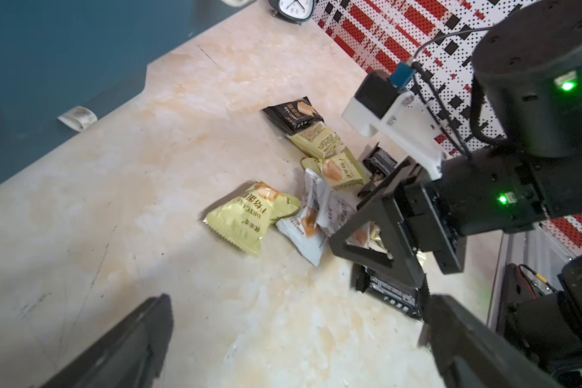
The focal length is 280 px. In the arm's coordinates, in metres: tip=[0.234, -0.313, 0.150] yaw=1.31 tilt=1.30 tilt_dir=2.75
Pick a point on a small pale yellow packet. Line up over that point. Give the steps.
Small pale yellow packet: at (319, 141)
Spot straight below the gripper: (204, 382)
Offset right in the image ≈ 0.081 m
Offset up in the image ≈ 0.227 m
Image right, in the arm's axes = (cos(yaw), sin(yaw)) = (cos(1.31), sin(1.31)) = (0.258, 0.966)
Image up, in the arm's axes = (-sin(yaw), cos(yaw)) = (-0.966, 0.258)
Move = offset right * image right + offset up * image up = 0.081 * (0.258, 0.966) + 0.227 * (-0.966, 0.258) = (-0.198, 0.137) m
Goal = tip + move = (0.234, -0.313) + (-0.198, 0.137) = (0.036, -0.176) m
Distance to move = sqrt((-0.198)^2 + 0.137^2) = 0.241 m
Lined up already (within 0.02 m)? 0.241 >= 0.02, so no
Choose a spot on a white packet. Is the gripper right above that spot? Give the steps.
White packet: at (297, 227)
Spot straight below the gripper: (204, 382)
Offset right in the image ≈ 0.057 m
Offset up in the image ≈ 0.112 m
Image right, in the arm's axes = (cos(yaw), sin(yaw)) = (cos(1.31), sin(1.31)) = (0.258, 0.966)
Image up, in the arm's axes = (-sin(yaw), cos(yaw)) = (-0.966, 0.258)
Move = offset right * image right + offset up * image up = 0.057 * (0.258, 0.966) + 0.112 * (-0.966, 0.258) = (-0.093, 0.084) m
Goal = tip + move = (0.234, -0.313) + (-0.093, 0.084) = (0.141, -0.229) m
Distance to move = sqrt((-0.093)^2 + 0.084^2) = 0.125 m
Lined up (within 0.02 m)? 0.125 >= 0.02, so no
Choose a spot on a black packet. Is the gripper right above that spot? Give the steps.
Black packet: at (292, 115)
Spot straight below the gripper: (204, 382)
Offset right in the image ≈ 0.047 m
Offset up in the image ≈ 0.267 m
Image right, in the arm's axes = (cos(yaw), sin(yaw)) = (cos(1.31), sin(1.31)) = (0.258, 0.966)
Image up, in the arm's axes = (-sin(yaw), cos(yaw)) = (-0.966, 0.258)
Move = offset right * image right + offset up * image up = 0.047 * (0.258, 0.966) + 0.267 * (-0.966, 0.258) = (-0.246, 0.114) m
Goal = tip + move = (0.234, -0.313) + (-0.246, 0.114) = (-0.012, -0.199) m
Distance to move = sqrt((-0.246)^2 + 0.114^2) = 0.271 m
Lined up (within 0.02 m)? 0.271 >= 0.02, so no
